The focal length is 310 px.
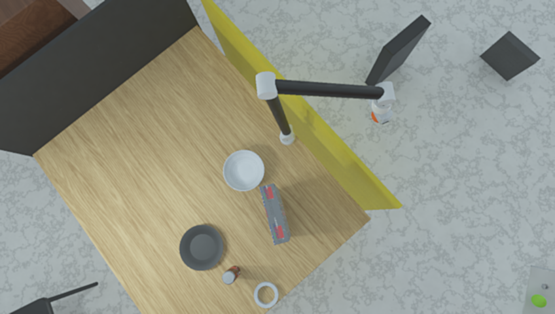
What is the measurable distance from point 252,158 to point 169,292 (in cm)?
69.0

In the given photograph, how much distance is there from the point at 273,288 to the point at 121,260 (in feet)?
2.277

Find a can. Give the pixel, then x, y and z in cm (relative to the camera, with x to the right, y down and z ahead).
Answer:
[231, 275], at (-18.2, 46.7, 124.5)

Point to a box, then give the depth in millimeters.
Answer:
(275, 214), 1092 millimeters

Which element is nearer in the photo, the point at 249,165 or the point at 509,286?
the point at 249,165

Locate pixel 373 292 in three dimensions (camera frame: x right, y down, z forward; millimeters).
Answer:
(617, 870, 2027)

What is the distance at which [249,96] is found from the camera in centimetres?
151.6

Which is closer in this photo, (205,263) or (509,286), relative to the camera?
(205,263)

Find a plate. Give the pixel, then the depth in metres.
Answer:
[201,247], 1.398 metres

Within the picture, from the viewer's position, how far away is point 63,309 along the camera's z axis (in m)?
2.123

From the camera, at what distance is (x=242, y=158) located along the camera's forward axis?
1450 millimetres

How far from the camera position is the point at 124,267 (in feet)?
4.615

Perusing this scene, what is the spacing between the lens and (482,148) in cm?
214.8

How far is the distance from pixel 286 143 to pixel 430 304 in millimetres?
1475

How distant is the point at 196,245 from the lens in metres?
1.401

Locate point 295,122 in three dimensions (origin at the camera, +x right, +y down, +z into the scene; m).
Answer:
(0.096, -0.186, 1.674)

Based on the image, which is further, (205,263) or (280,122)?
(205,263)

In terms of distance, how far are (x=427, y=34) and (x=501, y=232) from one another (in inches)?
57.46

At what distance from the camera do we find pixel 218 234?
138.4 centimetres

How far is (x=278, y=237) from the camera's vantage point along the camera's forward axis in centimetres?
107.7
